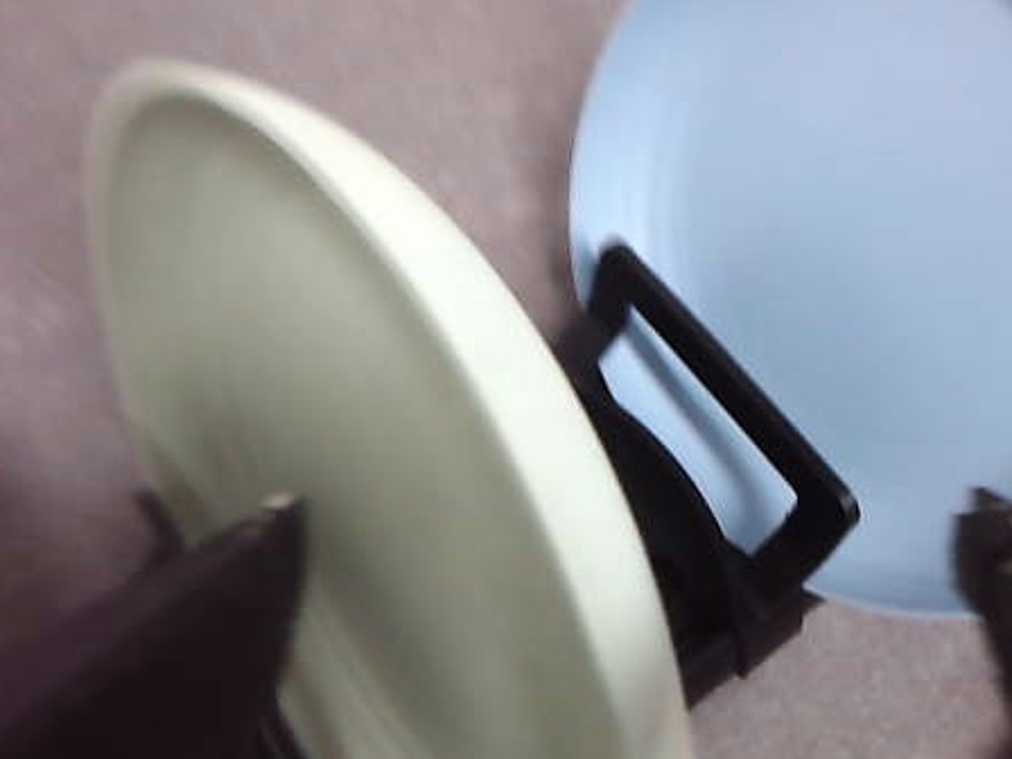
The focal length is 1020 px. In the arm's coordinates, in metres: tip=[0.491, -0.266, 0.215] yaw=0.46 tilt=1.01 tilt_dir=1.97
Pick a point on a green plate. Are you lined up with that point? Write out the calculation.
Green plate: pixel (382, 457)
Spot straight below the gripper: (629, 633)
Error right in the image ≈ -0.042 m
Error up in the image ≈ 0.041 m
Image right, in the arm's axes = (cos(yaw), sin(yaw)) = (cos(0.46), sin(0.46)) = (0.896, 0.444)
Image up, in the arm's axes = (-sin(yaw), cos(yaw)) = (-0.444, 0.896)
Move = error right × image right + error up × image up = -0.042 × (0.896, 0.444) + 0.041 × (-0.444, 0.896) = (-0.056, 0.018) m
New position = tip + move = (0.491, -0.266) + (-0.056, 0.018) = (0.435, -0.248) m
Distance to move = √((-0.056)² + 0.018²) = 0.059 m
Lined up (within 0.02 m)? 0.059 ≥ 0.02, so no
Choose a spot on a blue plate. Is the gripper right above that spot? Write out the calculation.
Blue plate: pixel (958, 208)
Spot straight below the gripper: (629, 633)
Error right in the image ≈ 0.096 m
Error up in the image ≈ 0.143 m
Image right, in the arm's axes = (cos(yaw), sin(yaw)) = (cos(0.46), sin(0.46)) = (0.896, 0.444)
Image up, in the arm's axes = (-sin(yaw), cos(yaw)) = (-0.444, 0.896)
Move = error right × image right + error up × image up = 0.096 × (0.896, 0.444) + 0.143 × (-0.444, 0.896) = (0.023, 0.171) m
New position = tip + move = (0.491, -0.266) + (0.023, 0.171) = (0.514, -0.095) m
Distance to move = √(0.023² + 0.171²) = 0.173 m
Lined up (within 0.02 m)? 0.173 ≥ 0.02, so no
